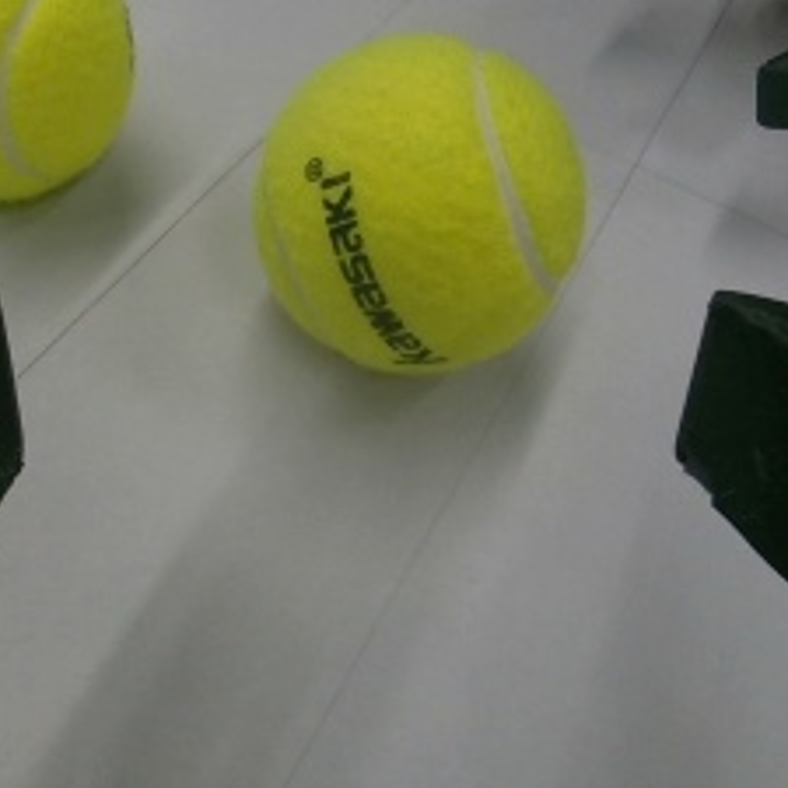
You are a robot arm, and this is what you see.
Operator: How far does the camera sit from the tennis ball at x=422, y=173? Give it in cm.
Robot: Roughly 12.9 cm.
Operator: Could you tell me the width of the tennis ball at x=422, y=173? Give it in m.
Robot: Roughly 0.062 m.
